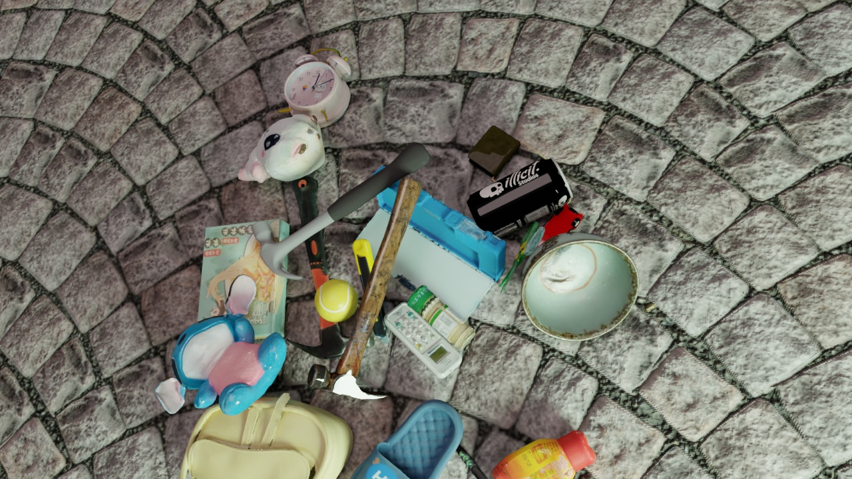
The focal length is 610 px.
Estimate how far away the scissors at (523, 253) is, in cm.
90.0
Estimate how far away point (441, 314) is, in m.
0.897
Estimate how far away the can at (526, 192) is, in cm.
93.6
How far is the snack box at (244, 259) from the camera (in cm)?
101.0
